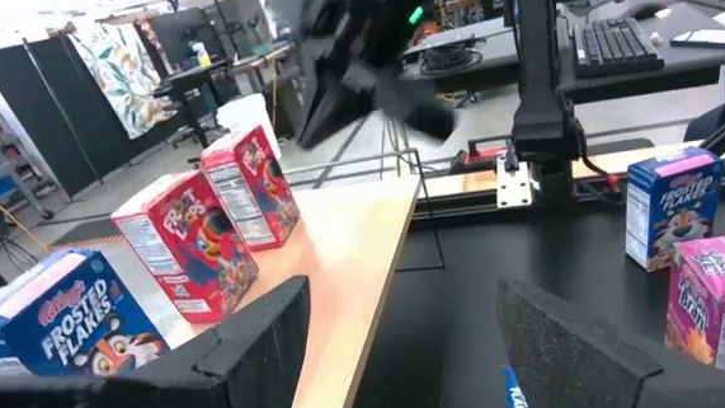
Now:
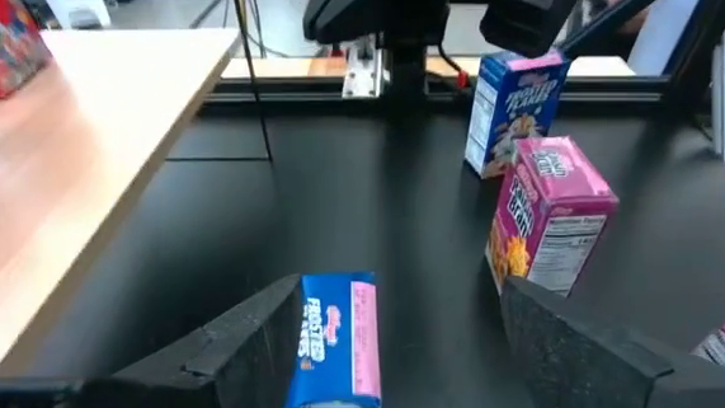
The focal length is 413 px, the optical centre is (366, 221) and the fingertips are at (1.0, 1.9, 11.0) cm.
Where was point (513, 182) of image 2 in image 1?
[680, 279]
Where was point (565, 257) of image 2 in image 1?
out of view
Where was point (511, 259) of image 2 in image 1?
[693, 351]
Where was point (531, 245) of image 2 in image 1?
[711, 338]
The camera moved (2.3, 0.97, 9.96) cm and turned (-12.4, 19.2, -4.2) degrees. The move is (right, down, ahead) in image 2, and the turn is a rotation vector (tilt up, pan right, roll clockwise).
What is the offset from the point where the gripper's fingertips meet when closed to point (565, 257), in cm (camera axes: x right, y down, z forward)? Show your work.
In image 1: out of view, so can't triangulate
Depth ≈ 26.7 cm
Right of the camera ≈ 13.0 cm
Down from the camera ≈ 2.4 cm
From the fingertips = (right, down, depth) - fingertips = (13.0, 2.4, 26.7) - (1.0, 1.9, 11.0) = (12.0, 0.5, 15.7) cm
If I closed now, would that point be between the fingertips? no
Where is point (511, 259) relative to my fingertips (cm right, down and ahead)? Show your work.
In image 1: (693, 351)
Lens distortion: small, but the shift is too small to rely on once the turn is undone
Depth ≈ 30.3 cm
Right of the camera = (x - centre x) · depth / focal length = (511 - 366) · 30.3 / 413 = 10.6 cm
Down from the camera = (y - centre y) · depth / focal length = (259 - 221) · 30.3 / 413 = 2.8 cm
From the fingertips = (right, down, depth) - fingertips = (10.6, 2.8, 30.3) - (1.0, 1.9, 11.0) = (9.6, 0.9, 19.3) cm
If I closed now, would that point be between the fingertips? no
